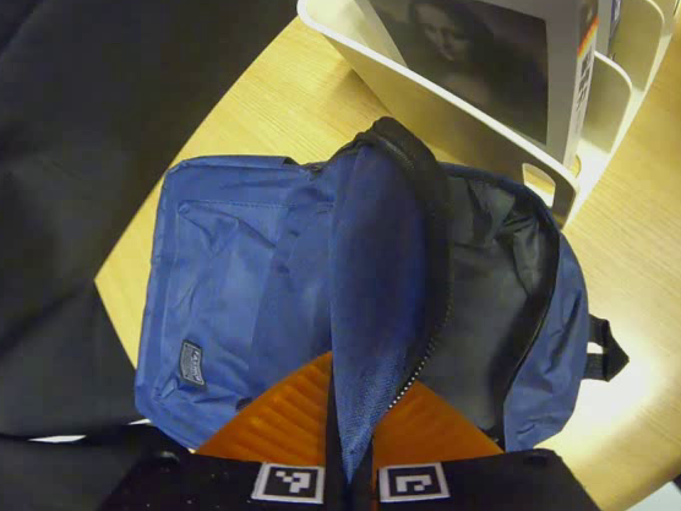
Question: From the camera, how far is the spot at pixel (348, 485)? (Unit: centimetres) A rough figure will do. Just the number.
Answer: 8

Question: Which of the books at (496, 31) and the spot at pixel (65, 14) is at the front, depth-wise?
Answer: books at (496, 31)

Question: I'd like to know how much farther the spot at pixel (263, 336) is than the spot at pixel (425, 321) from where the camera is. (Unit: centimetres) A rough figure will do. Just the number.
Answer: 19

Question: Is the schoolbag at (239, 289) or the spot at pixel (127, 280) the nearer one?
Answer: schoolbag at (239, 289)

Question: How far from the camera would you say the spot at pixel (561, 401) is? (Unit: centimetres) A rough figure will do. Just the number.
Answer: 24

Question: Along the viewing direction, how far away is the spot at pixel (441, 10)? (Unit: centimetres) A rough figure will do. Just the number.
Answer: 17

